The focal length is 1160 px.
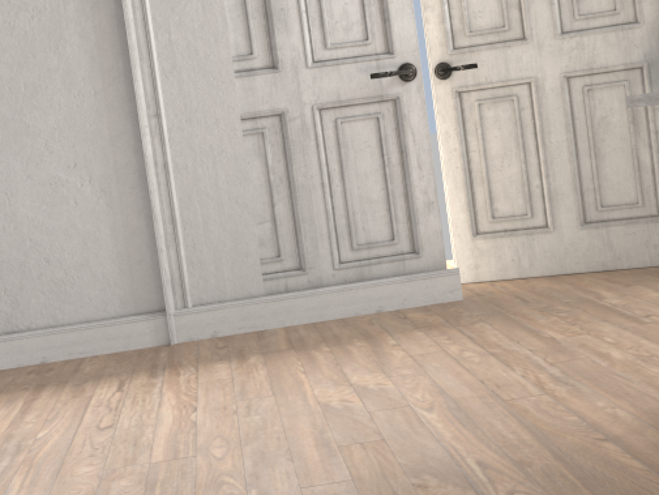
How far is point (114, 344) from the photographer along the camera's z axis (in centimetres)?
478

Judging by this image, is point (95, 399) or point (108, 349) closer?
point (95, 399)

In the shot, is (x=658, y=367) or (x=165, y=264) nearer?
(x=658, y=367)

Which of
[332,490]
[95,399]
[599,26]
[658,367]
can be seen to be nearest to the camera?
[332,490]

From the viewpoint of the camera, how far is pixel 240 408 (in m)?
3.50

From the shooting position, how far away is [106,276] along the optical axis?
15.7 feet

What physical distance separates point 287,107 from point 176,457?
212 centimetres

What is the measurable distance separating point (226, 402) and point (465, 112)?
7.25ft

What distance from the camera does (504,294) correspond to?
4920mm

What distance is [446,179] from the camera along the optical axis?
5.32 m

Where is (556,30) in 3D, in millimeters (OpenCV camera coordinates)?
(1007, -960, 5083)

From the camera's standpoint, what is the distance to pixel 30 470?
3117 mm

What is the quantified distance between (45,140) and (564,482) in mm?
2953

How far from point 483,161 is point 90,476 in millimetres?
2808

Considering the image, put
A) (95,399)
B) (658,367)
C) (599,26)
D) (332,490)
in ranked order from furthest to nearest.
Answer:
(599,26), (95,399), (658,367), (332,490)

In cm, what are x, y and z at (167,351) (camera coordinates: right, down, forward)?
(-64, 41, 463)

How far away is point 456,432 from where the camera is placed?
292 centimetres

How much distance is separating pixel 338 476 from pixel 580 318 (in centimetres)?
175

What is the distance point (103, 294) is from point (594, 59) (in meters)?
2.35

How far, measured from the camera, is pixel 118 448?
10.6 feet

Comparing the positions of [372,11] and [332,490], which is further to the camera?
[372,11]

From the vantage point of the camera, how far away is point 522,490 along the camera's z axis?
2.43 meters

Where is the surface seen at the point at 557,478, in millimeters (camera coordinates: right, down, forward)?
(484, 488, 2470)
